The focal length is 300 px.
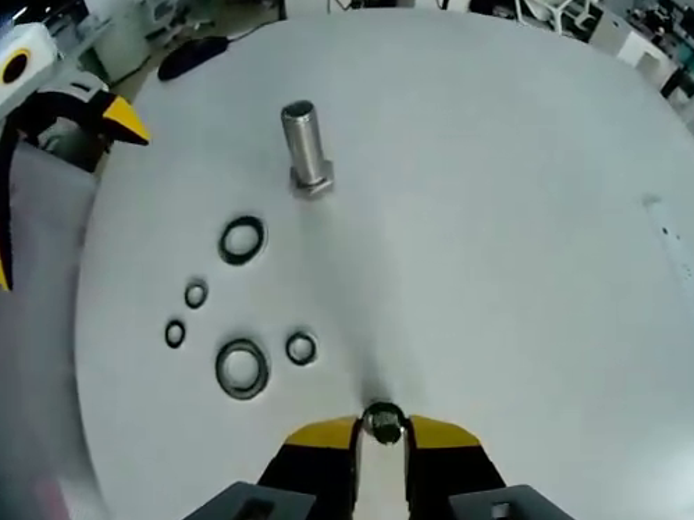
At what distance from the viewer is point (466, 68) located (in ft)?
0.86

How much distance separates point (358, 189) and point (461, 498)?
0.18 metres

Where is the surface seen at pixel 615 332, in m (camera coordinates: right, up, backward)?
(0.192, -0.047, -0.142)

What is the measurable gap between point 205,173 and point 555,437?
314 millimetres

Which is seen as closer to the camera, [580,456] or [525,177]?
[580,456]

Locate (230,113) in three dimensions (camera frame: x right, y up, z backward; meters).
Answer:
(-0.114, 0.143, -0.245)

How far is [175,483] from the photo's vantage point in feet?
0.41

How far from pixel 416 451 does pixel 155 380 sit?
0.17 m

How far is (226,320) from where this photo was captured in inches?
6.51

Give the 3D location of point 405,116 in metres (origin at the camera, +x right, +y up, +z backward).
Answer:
(0.047, 0.123, -0.226)

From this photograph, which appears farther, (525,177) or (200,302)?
(525,177)

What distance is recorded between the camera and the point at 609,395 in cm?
12.5

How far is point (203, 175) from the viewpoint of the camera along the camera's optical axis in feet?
0.70

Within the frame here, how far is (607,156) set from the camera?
0.696ft

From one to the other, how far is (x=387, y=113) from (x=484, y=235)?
13.3cm

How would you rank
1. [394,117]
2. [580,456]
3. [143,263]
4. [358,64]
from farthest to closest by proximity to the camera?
[358,64], [394,117], [143,263], [580,456]

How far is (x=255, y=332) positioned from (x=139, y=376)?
96mm

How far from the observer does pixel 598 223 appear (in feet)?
0.59

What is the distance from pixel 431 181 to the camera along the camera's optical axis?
0.20 meters

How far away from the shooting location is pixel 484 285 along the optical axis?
0.16 meters

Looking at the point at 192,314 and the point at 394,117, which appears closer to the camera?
the point at 192,314

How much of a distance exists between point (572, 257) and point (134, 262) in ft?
1.08

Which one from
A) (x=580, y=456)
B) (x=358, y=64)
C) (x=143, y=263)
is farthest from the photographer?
(x=358, y=64)
